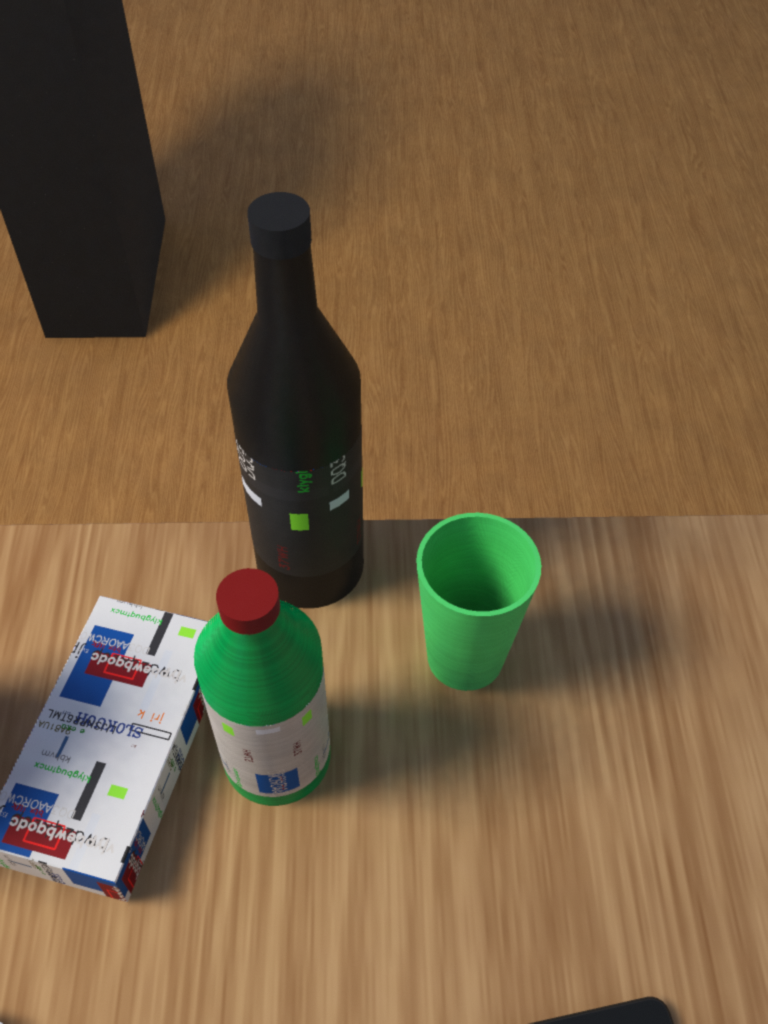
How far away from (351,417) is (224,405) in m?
1.168

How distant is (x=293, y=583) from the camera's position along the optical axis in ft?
2.247

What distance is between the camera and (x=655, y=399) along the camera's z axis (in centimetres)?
172.9

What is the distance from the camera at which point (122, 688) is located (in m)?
0.632

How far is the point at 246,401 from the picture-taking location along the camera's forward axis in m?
0.561

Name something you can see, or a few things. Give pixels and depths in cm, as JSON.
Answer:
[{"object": "box", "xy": [105, 751], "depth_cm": 60.7}, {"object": "cup", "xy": [479, 581], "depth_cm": 66.1}]

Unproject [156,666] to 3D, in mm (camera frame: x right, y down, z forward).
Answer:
(-142, 97, 641)

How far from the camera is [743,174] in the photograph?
2.108 meters

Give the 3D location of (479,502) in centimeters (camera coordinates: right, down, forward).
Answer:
(14.9, -1.5, 159.6)

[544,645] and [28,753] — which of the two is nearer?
[28,753]

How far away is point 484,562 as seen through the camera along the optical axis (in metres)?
0.647

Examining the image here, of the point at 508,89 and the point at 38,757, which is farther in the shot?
the point at 508,89

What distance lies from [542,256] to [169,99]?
0.934 metres

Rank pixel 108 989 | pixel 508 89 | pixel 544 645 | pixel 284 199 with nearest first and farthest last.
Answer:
pixel 284 199, pixel 108 989, pixel 544 645, pixel 508 89

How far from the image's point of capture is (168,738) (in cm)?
61.2

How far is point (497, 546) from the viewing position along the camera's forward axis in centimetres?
63.1

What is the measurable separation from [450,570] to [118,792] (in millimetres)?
239

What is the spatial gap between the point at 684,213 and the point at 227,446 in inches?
41.12
